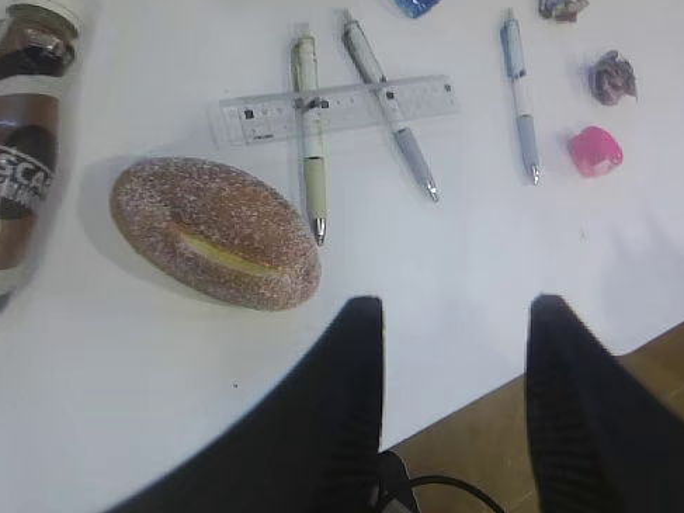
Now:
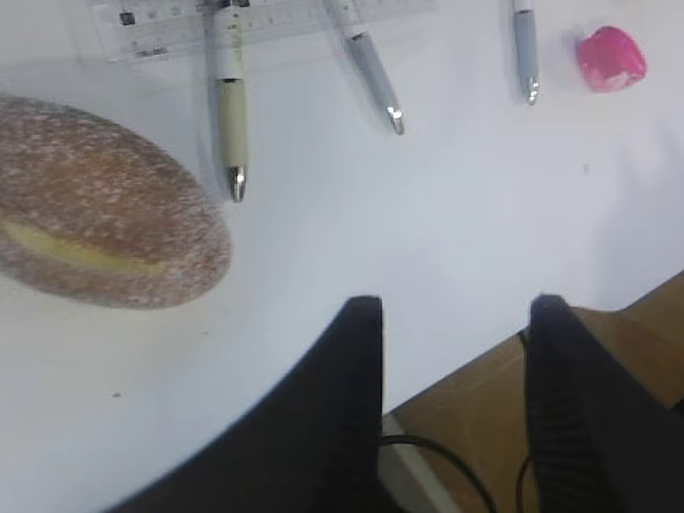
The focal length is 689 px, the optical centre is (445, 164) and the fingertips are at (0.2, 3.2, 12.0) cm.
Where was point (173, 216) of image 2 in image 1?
[288, 234]
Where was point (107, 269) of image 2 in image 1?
[246, 268]
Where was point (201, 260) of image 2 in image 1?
[303, 273]
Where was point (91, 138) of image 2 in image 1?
[239, 179]
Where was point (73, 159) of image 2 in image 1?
[229, 191]
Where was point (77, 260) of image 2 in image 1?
[226, 262]
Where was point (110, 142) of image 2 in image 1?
[250, 183]
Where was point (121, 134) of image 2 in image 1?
[256, 179]
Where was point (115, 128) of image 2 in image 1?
[252, 176]
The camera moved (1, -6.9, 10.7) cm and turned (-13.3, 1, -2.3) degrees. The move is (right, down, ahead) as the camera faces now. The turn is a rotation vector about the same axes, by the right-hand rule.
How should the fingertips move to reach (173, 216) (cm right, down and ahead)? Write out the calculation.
In image 1: (288, 234)
Lens distortion: small
With the camera's turn undone = (288, 234) rotated by (13.3, -1, 2.3) degrees = (275, 67)
Parallax in y = 67 − 216 = -149 px
Pixels from centre = 67 − 164 = -97 px
Depth = (focal length × move down − pixels from centre × move ahead) ÷ parallax = (689 × (-6.9) − (-97) × 10.7) ÷ (-149) = (-4754.1 − (-1037.9)) ÷ (-149) = -3716.2 ÷ (-149) = 24.9 cm
Right of the camera = (x − centre x) × depth ÷ focal length = (173 − 445) × 24.9 ÷ 689 = -9.8 cm
Down from the camera = (y − centre y) × depth ÷ focal length = (216 − 164) × 24.9 ÷ 689 = 1.9 cm
From the fingertips = (right, down, depth) − fingertips = (-9.8, 1.9, 24.9) − (0.2, 3.2, 12.0) = (-10.0, -1.3, 12.9) cm
Would the fingertips close on that exact spot? no
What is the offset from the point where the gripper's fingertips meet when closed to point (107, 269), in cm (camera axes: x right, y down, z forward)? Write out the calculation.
In image 1: (246, 268)
Lens distortion: small
With the camera's turn undone = (246, 268) rotated by (13.3, -1, 2.3) degrees = (233, 99)
Parallax in y = 99 − 269 = -170 px
Pixels from centre = 99 − 164 = -65 px
Depth = (focal length × move down − pixels from centre × move ahead) ÷ parallax = (689 × (-6.9) − (-65) × 10.7) ÷ (-170) = (-4754.1 − (-695.5)) ÷ (-170) = -4058.6 ÷ (-170) = 23.9 cm
Right of the camera = (x − centre x) × depth ÷ focal length = (107 − 445) × 23.9 ÷ 689 = -11.7 cm
Down from the camera = (y − centre y) × depth ÷ focal length = (269 − 164) × 23.9 ÷ 689 = 3.6 cm
From the fingertips = (right, down, depth) − fingertips = (-11.7, 3.6, 23.9) − (0.2, 3.2, 12.0) = (-11.9, 0.4, 11.9) cm
Would the fingertips close on that exact spot? no
